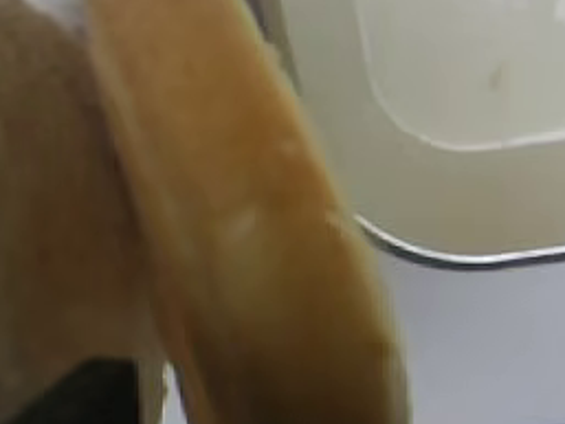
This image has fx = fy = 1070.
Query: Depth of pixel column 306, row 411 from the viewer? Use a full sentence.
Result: The range from the camera to pixel column 306, row 411 is 11.3 cm.
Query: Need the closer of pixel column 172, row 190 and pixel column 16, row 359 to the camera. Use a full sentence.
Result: Looking at pixel column 172, row 190 and pixel column 16, row 359, the camera sits closer to pixel column 172, row 190.
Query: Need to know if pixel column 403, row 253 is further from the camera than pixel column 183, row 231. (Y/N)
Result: Y.
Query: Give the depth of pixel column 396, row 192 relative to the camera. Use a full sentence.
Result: The z-distance from the camera to pixel column 396, row 192 is 18.7 cm.
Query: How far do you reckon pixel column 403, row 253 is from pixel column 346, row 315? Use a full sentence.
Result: distance from pixel column 403, row 253 to pixel column 346, row 315 is roughly 7.2 cm
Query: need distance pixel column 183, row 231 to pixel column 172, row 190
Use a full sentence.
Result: The estimated distance from pixel column 172, row 190 to pixel column 183, row 231 is 0.5 cm.
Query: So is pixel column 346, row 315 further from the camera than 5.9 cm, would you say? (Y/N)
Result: Y.
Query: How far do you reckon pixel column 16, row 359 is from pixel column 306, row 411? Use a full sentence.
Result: Between pixel column 16, row 359 and pixel column 306, row 411, the distance is 4.9 cm.
